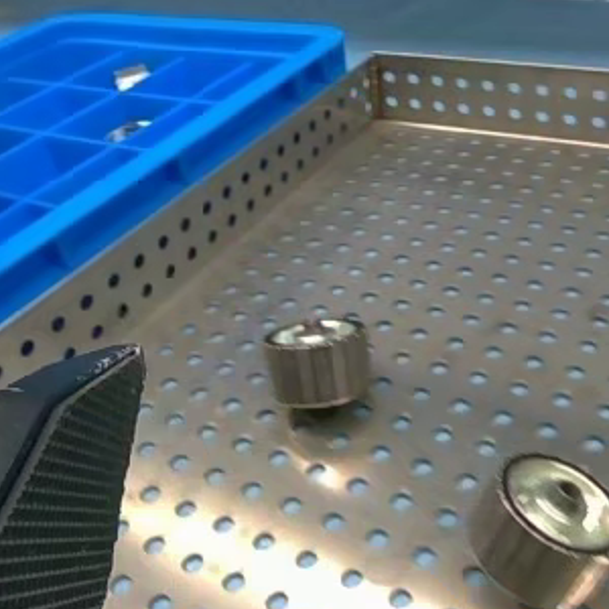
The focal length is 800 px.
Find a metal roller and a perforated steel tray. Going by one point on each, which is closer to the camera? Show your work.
Metal roller: at (547, 530), depth ≈ 20.3 cm
Perforated steel tray: at (524, 238), depth ≈ 37.0 cm
Compare the depths: 20.3 < 37.0
Closer to the camera: metal roller
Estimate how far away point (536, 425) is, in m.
0.275
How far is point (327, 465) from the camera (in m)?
0.272
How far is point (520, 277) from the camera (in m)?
0.345
